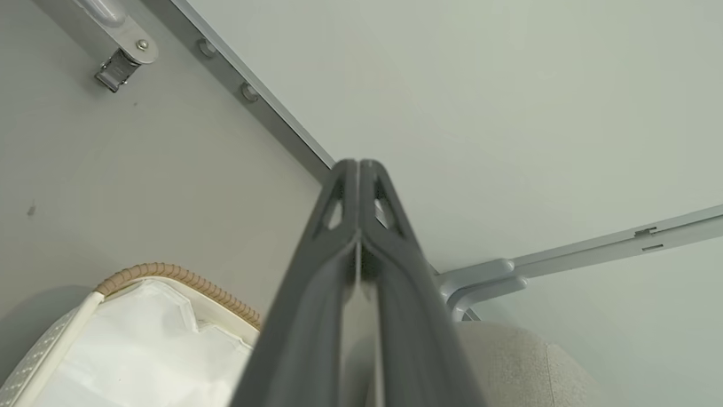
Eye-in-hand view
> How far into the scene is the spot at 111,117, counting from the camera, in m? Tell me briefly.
Measured from the camera, the spot at 111,117 is 0.521 metres away.
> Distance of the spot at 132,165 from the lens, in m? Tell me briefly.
Looking through the camera, the spot at 132,165 is about 0.530 metres away.
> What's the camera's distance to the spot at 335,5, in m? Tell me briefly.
Relative to the camera, the spot at 335,5 sits at a depth of 0.545 metres.
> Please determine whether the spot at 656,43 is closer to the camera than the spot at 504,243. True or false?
True.
